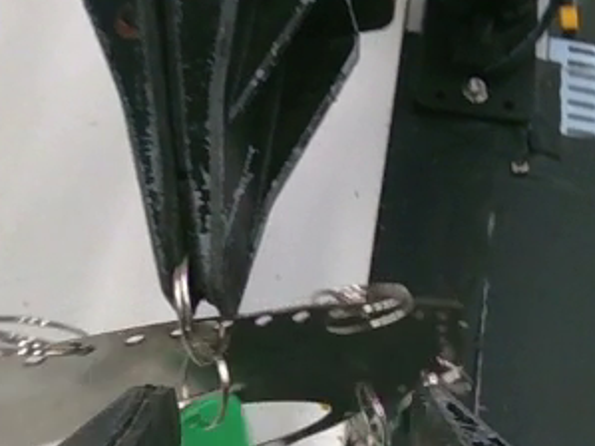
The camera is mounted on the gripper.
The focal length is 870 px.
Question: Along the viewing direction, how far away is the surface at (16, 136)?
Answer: Estimated at 493 millimeters.

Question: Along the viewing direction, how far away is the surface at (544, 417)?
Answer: Estimated at 421 millimeters.

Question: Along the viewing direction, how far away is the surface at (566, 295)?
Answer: Estimated at 455 millimeters.

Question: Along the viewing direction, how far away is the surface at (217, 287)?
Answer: Estimated at 160 millimeters.

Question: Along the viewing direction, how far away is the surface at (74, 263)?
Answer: Estimated at 455 millimeters.

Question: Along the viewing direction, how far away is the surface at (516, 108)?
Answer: Estimated at 507 millimeters.

